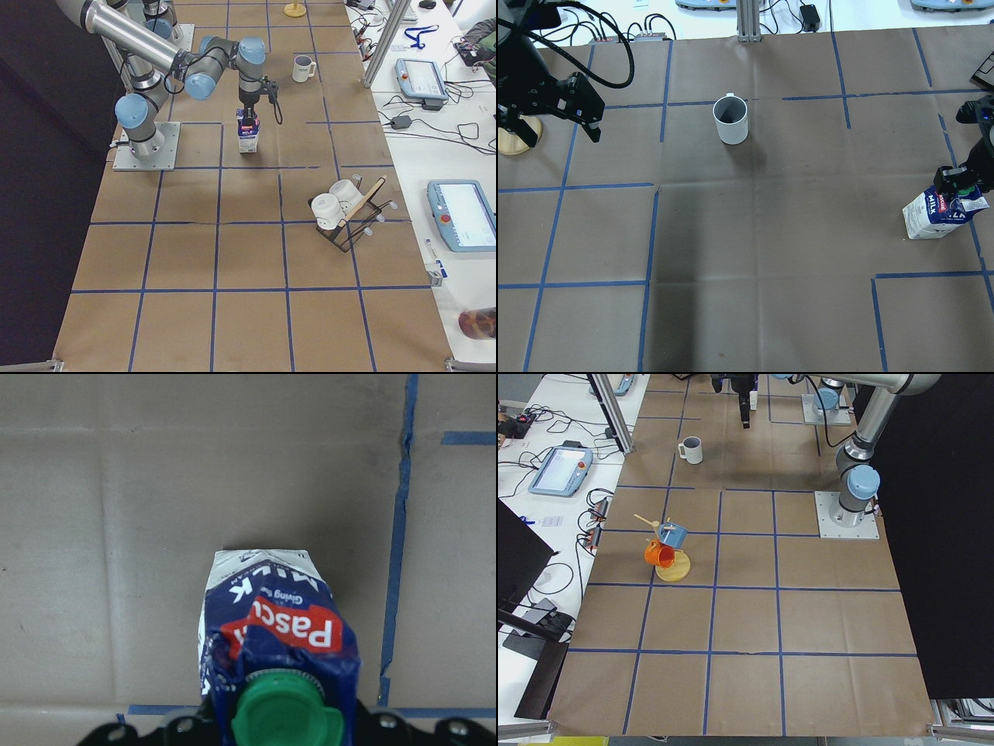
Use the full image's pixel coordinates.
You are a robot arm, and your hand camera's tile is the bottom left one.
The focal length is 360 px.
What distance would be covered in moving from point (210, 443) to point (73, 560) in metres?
0.148

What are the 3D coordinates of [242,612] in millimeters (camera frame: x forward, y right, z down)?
(133, -3, 19)

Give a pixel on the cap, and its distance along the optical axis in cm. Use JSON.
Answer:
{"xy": [282, 714], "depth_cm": 10.9}

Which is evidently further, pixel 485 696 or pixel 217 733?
pixel 485 696

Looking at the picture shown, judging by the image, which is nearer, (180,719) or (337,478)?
(180,719)

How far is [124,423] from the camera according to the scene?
0.275 m

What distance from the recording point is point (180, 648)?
31.1 cm

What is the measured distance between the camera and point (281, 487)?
0.931ft

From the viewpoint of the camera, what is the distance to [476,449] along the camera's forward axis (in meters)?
0.277

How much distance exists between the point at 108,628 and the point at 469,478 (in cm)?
31.9

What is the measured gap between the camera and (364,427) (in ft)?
0.900

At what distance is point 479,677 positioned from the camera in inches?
12.33

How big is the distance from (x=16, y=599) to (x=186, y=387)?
224mm

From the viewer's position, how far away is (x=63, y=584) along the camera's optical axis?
0.300m

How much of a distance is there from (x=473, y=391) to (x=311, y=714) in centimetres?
27.9

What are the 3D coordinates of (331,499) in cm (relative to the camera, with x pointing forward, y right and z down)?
(28.5, 6.6, -4.9)

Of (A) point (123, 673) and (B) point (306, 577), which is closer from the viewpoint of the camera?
(B) point (306, 577)

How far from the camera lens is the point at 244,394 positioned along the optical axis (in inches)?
10.65
